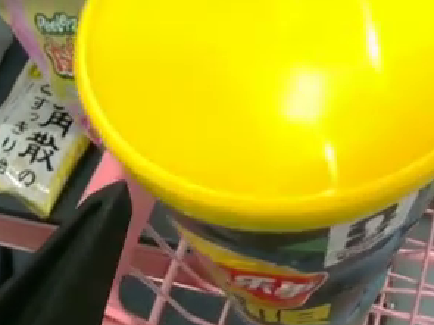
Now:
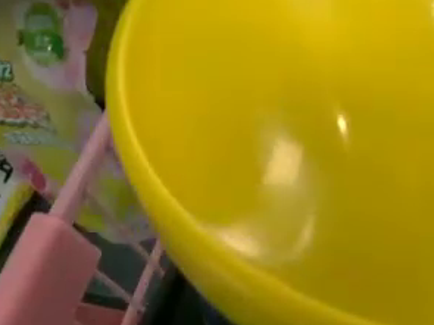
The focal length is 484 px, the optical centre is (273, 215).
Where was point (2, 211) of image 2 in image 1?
[60, 163]
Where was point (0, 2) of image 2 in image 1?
out of view
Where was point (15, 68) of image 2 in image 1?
[81, 22]
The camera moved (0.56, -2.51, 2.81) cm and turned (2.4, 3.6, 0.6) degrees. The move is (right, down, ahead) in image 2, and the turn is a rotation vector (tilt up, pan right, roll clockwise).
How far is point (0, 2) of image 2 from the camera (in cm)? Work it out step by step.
Same point in image 1: out of view, so can't triangulate
Depth by eye ≈ 27.8 cm
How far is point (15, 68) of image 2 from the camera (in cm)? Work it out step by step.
Same point in image 1: (81, 22)
Lens distortion: small
Corrected for the turn = (81, 22) rotated by (-2.4, -3.6, -0.6) degrees = (46, 42)
Shift in x = 46 − 15 = 31 px
Pixels from centre = 46 − 273 = -227 px
Depth = (focal length × move right − pixels from centre × move ahead) ÷ shift = (484 × 0.56 − (-227) × 2.81) ÷ 31 = (271.04 − (-637.87)) ÷ 31 = 908.91 ÷ 31 = 29.3 cm
